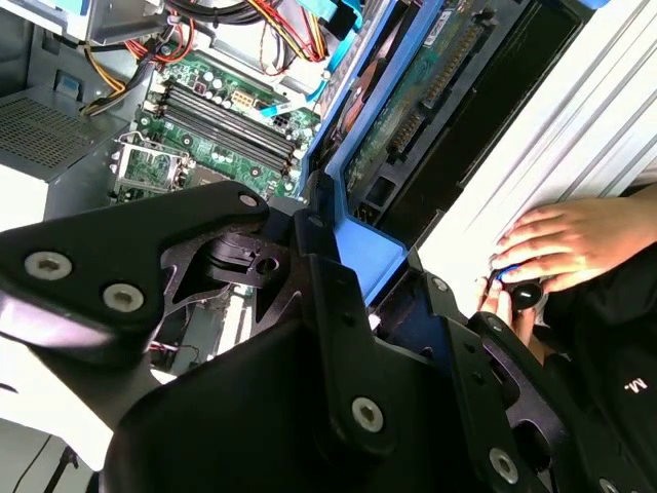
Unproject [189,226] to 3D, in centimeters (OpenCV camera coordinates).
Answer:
(-3.0, -0.4, 9.0)

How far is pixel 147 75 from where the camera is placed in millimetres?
377

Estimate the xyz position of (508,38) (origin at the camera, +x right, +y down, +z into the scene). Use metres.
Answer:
(0.051, -0.058, 0.114)

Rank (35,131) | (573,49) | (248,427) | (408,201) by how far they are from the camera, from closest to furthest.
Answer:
(248,427) < (408,201) < (35,131) < (573,49)

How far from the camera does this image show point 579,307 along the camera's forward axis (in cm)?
68.7

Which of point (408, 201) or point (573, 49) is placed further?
point (573, 49)

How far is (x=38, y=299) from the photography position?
2.37 inches

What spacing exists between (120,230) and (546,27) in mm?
120

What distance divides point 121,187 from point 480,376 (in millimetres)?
443

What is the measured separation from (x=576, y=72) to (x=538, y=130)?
0.06m

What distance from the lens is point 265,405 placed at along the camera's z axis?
6.6 centimetres

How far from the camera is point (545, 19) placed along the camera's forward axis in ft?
0.36

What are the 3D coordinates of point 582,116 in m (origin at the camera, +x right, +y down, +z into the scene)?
(0.271, -0.136, 0.427)

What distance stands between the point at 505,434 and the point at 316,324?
0.04 m

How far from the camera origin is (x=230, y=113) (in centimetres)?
39.4

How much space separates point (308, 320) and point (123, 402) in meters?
0.04

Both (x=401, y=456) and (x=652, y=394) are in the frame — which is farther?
(x=652, y=394)

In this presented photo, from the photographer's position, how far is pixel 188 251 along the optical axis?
0.300ft

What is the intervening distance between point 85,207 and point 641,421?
2.359ft

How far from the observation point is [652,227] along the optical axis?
1.454 ft

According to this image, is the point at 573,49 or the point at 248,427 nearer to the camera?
the point at 248,427

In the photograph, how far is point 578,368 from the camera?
65.2 cm

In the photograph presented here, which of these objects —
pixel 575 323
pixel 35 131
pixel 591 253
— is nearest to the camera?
pixel 35 131
